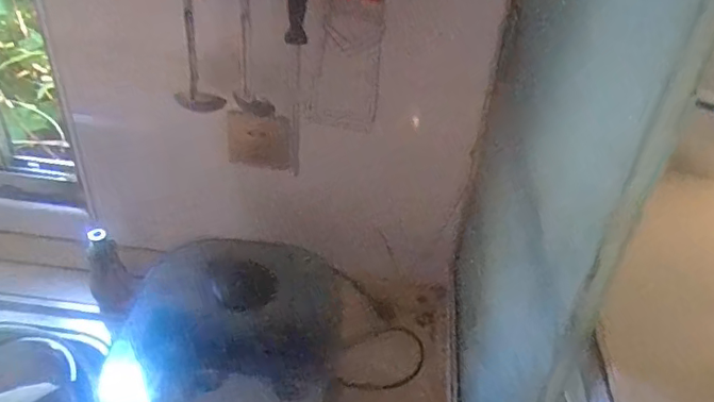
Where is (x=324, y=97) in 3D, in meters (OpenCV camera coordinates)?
(-0.043, -0.135, 0.774)

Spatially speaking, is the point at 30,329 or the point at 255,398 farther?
the point at 255,398

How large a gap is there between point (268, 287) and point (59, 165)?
0.431 m

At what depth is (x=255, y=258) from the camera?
1021mm

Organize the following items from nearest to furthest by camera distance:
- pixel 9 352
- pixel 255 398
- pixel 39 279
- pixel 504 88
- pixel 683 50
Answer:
pixel 683 50, pixel 504 88, pixel 9 352, pixel 39 279, pixel 255 398

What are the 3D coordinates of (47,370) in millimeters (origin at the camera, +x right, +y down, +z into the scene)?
(-466, 255, 892)

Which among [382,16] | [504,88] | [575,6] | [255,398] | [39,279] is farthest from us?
[255,398]

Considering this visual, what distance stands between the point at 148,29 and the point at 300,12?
479 mm

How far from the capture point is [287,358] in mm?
1120

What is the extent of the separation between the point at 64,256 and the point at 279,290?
15.51 inches

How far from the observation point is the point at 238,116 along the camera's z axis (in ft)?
2.677

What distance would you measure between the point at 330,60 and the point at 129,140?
87.4 cm

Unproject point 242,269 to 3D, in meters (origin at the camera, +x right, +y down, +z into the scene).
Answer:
(-0.199, 0.119, 1.028)

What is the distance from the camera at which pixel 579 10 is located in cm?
47.4

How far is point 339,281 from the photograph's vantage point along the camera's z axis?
1046 mm

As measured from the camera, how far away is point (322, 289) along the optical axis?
3.461ft

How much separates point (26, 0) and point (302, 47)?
1525mm

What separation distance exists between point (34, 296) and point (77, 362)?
15.9 cm

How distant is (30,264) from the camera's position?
1.034 m

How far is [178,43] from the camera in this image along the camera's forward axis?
3.391ft

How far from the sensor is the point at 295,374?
1.129 meters

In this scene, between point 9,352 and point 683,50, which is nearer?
point 683,50

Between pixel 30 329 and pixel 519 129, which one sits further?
pixel 30 329
